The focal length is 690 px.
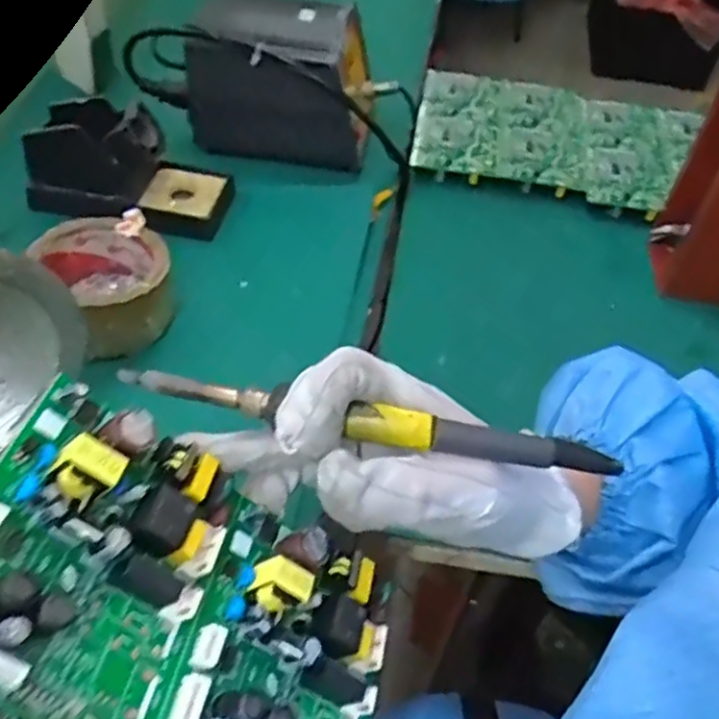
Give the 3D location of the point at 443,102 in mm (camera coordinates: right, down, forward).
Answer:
(89, -272, 733)

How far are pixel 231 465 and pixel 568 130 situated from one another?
59.5 centimetres

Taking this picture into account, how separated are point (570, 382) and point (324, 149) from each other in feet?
1.065

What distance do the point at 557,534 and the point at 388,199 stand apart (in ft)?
1.230

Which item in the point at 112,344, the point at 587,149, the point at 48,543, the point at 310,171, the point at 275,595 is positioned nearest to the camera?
the point at 48,543

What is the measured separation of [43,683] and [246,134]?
498 millimetres

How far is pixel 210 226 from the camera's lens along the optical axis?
0.546 metres

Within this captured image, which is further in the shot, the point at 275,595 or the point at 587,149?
the point at 587,149

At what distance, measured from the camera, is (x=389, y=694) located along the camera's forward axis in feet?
3.106

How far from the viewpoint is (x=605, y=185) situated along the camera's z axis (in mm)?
662

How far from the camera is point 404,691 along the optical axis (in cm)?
93.2

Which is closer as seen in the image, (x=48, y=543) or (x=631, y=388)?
(x=48, y=543)

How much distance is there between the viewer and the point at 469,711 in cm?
48.1

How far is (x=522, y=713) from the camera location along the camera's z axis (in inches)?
19.54

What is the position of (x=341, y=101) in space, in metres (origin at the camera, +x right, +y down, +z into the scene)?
(-0.015, -0.211, 0.565)

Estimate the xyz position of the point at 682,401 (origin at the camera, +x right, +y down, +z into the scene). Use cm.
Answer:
(16.4, 2.1, 35.2)

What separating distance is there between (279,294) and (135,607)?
1.079 feet

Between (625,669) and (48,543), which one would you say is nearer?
(48,543)

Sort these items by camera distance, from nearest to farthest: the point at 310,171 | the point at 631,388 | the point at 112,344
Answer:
the point at 631,388, the point at 112,344, the point at 310,171

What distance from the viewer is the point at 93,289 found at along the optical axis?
491 mm

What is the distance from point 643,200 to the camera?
2.135 ft

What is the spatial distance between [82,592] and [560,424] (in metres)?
0.263

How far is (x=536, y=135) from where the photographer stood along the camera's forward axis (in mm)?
714
